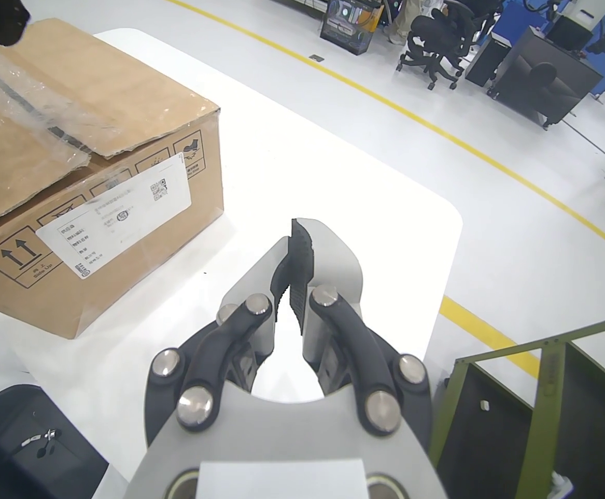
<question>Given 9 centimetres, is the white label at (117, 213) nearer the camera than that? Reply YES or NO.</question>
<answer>NO</answer>
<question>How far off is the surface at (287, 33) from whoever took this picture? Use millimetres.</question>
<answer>~2314 millimetres</answer>
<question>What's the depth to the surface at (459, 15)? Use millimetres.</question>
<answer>~2093 millimetres</answer>
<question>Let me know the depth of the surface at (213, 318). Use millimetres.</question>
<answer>~296 millimetres</answer>
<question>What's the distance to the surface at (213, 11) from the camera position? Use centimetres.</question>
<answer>~224.8 centimetres</answer>
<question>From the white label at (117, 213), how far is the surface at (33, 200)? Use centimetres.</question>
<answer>~6.0 centimetres</answer>
